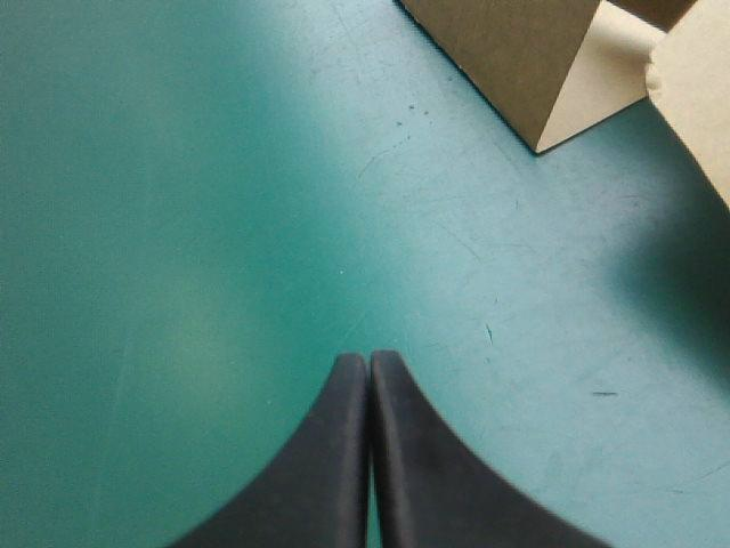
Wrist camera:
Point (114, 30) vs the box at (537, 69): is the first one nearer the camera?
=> no
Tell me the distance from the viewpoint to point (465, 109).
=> 31.3cm
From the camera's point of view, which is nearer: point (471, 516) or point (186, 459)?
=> point (471, 516)
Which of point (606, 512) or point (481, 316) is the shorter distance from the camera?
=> point (606, 512)
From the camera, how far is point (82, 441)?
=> 26.2cm
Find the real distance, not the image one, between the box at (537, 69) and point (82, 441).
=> 27.3cm
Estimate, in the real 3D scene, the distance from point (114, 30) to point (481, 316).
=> 35.4cm
